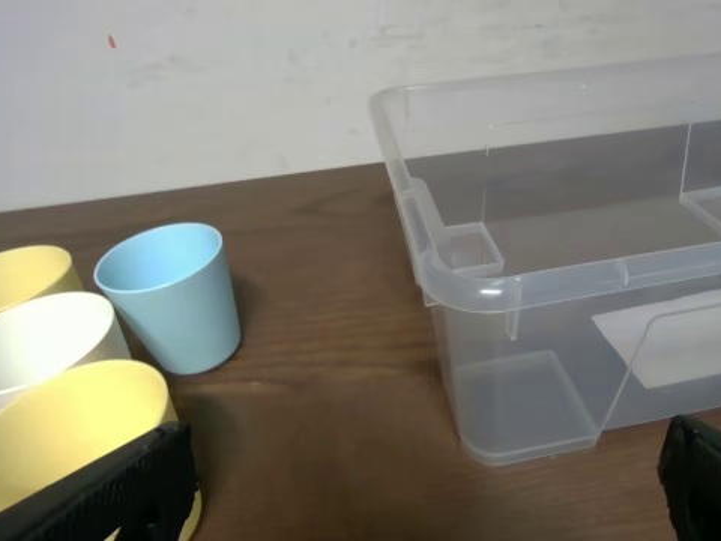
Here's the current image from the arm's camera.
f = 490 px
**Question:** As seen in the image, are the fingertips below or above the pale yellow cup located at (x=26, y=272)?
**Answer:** below

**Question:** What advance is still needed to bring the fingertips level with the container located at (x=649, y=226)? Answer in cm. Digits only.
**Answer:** 34.7

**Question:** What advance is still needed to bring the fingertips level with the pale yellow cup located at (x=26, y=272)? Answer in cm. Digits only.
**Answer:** 21.7

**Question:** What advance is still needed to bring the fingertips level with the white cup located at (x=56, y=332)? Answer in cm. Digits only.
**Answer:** 16.7

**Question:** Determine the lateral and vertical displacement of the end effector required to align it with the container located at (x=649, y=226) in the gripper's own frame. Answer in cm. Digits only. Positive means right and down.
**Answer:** [21.2, 8.6]

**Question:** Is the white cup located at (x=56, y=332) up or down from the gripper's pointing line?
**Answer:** down

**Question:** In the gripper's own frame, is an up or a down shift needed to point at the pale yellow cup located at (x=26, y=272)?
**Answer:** down

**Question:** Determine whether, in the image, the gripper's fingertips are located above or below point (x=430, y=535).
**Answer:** above

